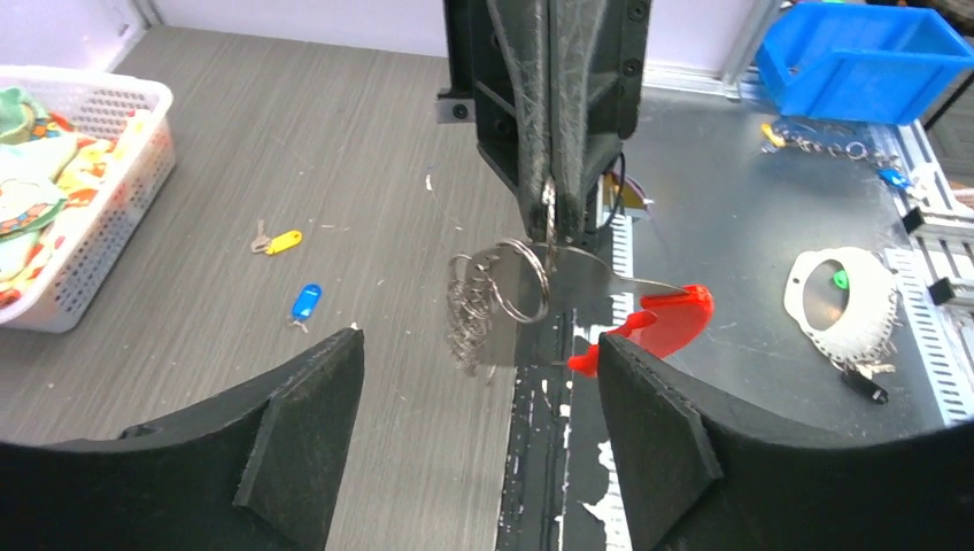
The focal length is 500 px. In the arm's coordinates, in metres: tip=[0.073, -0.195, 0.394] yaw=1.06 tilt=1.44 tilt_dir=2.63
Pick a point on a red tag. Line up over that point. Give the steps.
Red tag: at (671, 320)
Where the gripper would land: (478, 337)
Offset right in the image ≈ 0.063 m
Offset up in the image ≈ 0.010 m
Image right, in the arm's axes = (cos(yaw), sin(yaw)) = (cos(1.06), sin(1.06)) = (0.489, 0.872)
Image up, in the arm's axes = (-sin(yaw), cos(yaw)) = (-0.872, 0.489)
Move = offset right × image right + offset up × image up = 0.063 × (0.489, 0.872) + 0.010 × (-0.872, 0.489) = (0.022, 0.060) m
Goal = tip + move = (0.073, -0.195) + (0.022, 0.060) = (0.095, -0.135) m
Length of the move = √(0.022² + 0.060²) = 0.064 m
Lined up to begin with (within 0.02 m)? 0.064 ≥ 0.02, so no
